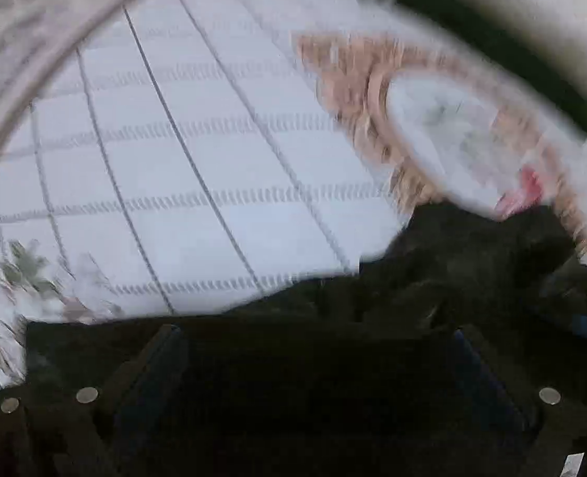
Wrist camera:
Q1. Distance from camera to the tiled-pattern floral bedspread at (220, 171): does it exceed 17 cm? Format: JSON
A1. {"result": true}

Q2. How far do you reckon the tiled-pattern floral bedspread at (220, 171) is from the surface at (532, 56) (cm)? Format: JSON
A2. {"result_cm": 38.0}

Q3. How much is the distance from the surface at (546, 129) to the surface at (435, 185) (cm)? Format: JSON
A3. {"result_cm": 22.8}

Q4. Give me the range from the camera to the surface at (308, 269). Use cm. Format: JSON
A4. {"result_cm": 22.9}

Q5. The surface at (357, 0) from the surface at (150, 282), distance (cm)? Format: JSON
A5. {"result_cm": 37.0}

